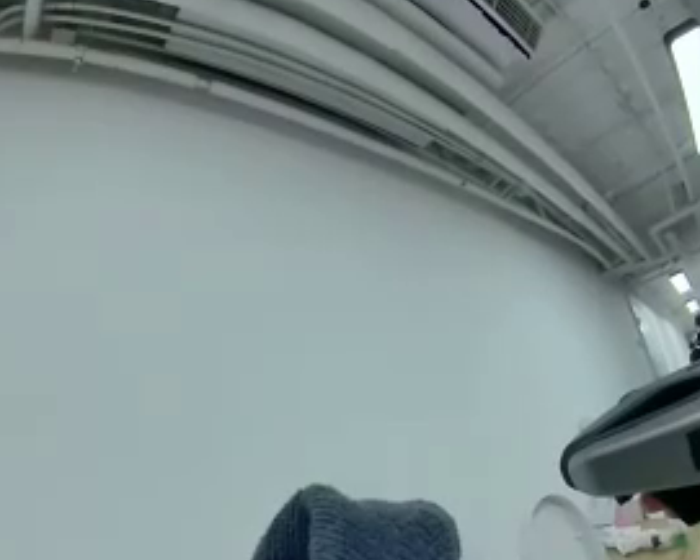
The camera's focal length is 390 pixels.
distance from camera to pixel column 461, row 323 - 64 inches.
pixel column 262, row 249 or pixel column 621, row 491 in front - Pixel column 621, row 491.
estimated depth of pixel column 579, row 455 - 6 inches.
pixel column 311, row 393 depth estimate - 40 inches.
